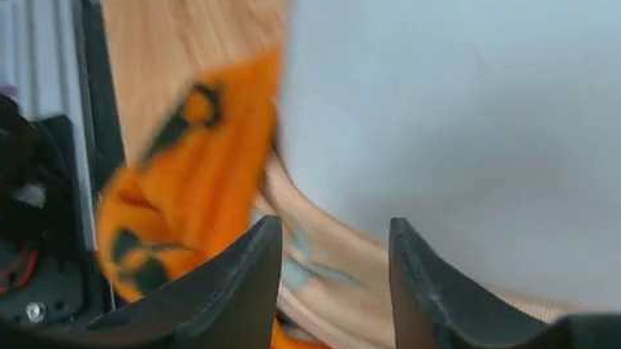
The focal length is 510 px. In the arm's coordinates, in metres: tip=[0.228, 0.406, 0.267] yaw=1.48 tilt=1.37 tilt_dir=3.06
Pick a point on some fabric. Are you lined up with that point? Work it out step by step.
Fabric: pixel (173, 206)
Where the gripper would land if it went straight down: (349, 293)
Offset right in the image: about -0.079 m
Offset up in the image: about 0.038 m
Image right, in the arm's axes = (cos(yaw), sin(yaw)) = (cos(1.48), sin(1.48)) = (0.091, 0.996)
Image up, in the arm's axes = (-sin(yaw), cos(yaw)) = (-0.996, 0.091)
Move = offset right * image right + offset up * image up = -0.079 * (0.091, 0.996) + 0.038 * (-0.996, 0.091) = (-0.045, -0.075) m
Goal = tip + move = (0.228, 0.406) + (-0.045, -0.075) = (0.183, 0.331) m
Length of the move = sqrt((-0.045)^2 + (-0.075)^2) = 0.087 m
Lined up (within 0.02 m)? 0.087 >= 0.02, so no
